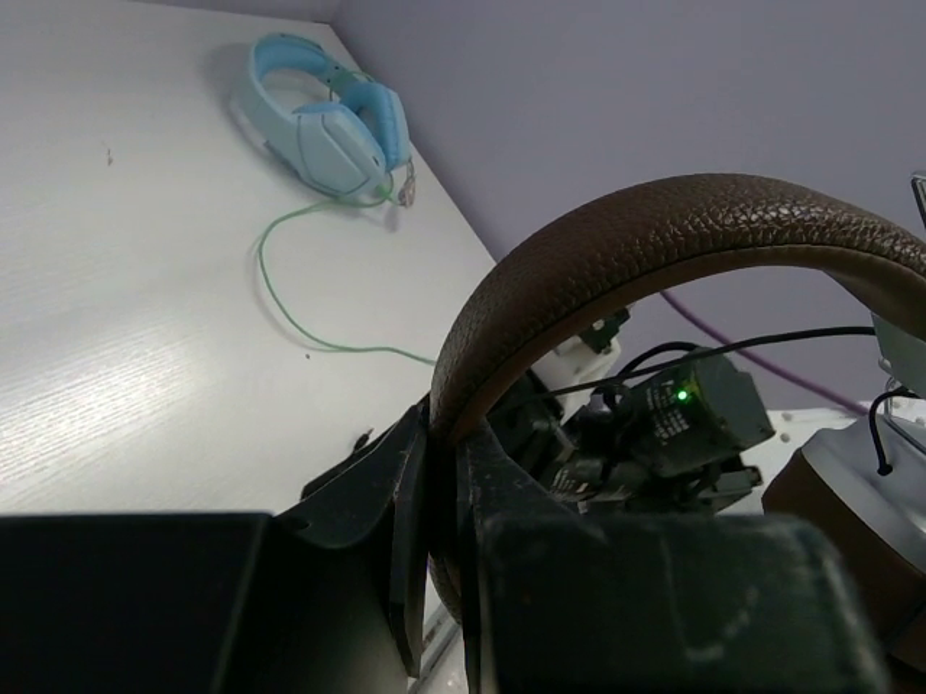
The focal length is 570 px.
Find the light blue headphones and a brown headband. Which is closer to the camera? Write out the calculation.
Light blue headphones: at (345, 145), depth ≈ 61.1 cm
Brown headband: at (644, 239), depth ≈ 10.0 cm
Depths: 10.0 < 61.1
Closer: brown headband
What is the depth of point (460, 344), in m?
0.116
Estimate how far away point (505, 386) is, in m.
0.113
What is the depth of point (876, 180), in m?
0.608
